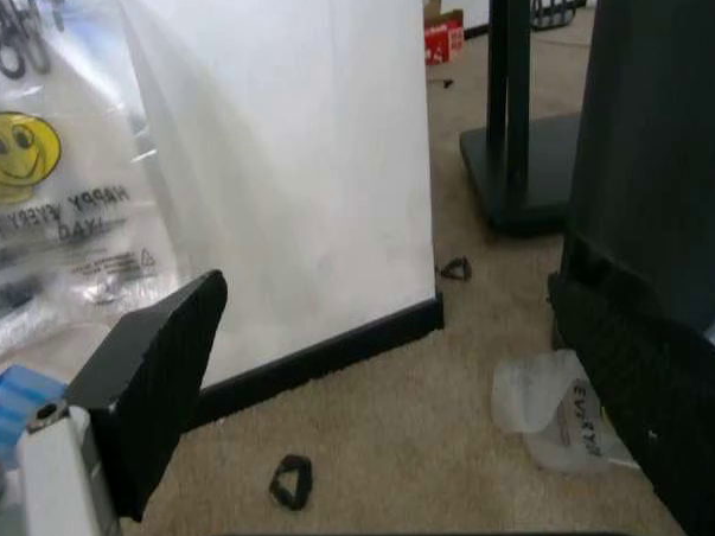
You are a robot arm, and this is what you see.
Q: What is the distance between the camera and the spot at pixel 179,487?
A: 53.5 centimetres
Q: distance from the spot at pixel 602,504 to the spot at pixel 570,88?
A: 151.5 centimetres
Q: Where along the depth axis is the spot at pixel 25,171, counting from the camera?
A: 40.1 centimetres
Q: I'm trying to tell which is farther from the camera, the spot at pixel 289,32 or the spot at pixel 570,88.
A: the spot at pixel 570,88
